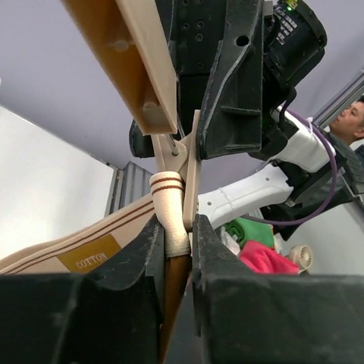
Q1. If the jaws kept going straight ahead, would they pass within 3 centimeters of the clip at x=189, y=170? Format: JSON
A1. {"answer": true}

